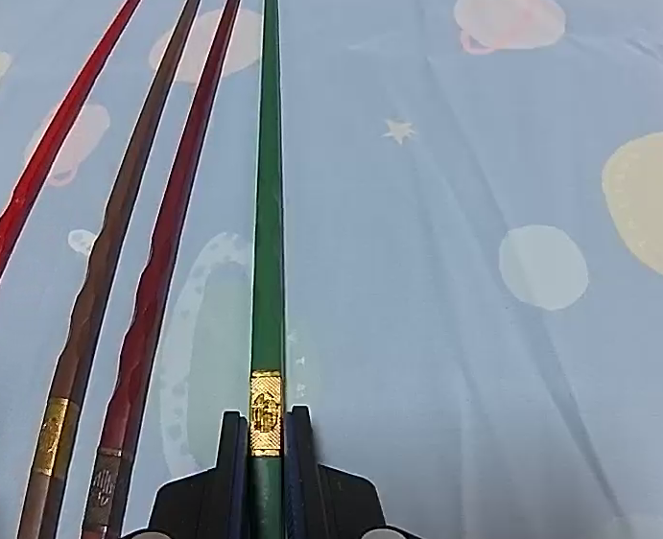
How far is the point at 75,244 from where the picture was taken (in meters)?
0.164

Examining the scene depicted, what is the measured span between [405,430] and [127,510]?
6.4 centimetres

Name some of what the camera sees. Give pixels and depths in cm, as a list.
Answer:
- green chopstick [267,207]: 15.9 cm

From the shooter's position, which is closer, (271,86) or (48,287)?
(48,287)

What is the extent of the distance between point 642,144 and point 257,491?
0.469 feet

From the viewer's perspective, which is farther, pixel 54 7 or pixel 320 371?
pixel 54 7

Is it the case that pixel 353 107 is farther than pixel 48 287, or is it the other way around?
pixel 353 107

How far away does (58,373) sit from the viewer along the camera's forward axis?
140mm

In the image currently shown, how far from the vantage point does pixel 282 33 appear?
0.677 feet

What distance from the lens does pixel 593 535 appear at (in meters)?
0.105

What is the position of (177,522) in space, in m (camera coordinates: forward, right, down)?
(0.082, -0.023, 0.038)

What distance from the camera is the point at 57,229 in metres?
0.169

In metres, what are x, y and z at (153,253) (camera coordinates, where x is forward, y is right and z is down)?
(0.157, -0.048, -0.004)

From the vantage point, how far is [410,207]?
0.509 ft

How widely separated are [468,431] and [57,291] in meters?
0.116

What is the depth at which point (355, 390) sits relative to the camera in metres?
0.130

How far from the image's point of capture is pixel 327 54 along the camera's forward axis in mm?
195

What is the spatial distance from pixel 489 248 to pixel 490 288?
1.2 centimetres
